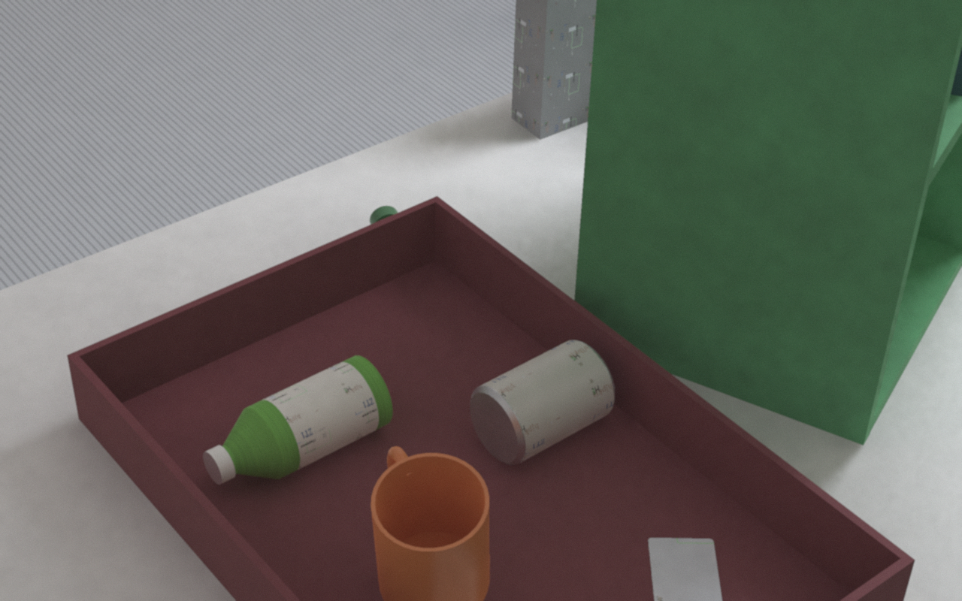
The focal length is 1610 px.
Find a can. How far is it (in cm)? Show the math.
Position in the image: (542, 402)
Opposite edges: (478, 435), (607, 369)
Span in pixels = sqrt((607 - 478)**2 + (435 - 369)**2) = 145 px
Actual span ~ 12.6 cm
Depth = focal length * actual span / span in pixels = 1610 * 12.6 / 145 = 139.9 cm
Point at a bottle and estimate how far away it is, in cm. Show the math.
Position in the image: (304, 423)
Opposite edges: (207, 470), (384, 382)
Span in pixels = sqrt((384 - 207)**2 + (470 - 382)**2) = 198 px
Actual span ~ 16.8 cm
Depth = focal length * actual span / span in pixels = 1610 * 16.8 / 198 = 136.6 cm
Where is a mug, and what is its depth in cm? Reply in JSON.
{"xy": [431, 518], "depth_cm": 126.5}
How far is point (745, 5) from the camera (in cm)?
124.7
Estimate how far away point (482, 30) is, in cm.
372.1
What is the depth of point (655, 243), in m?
1.422
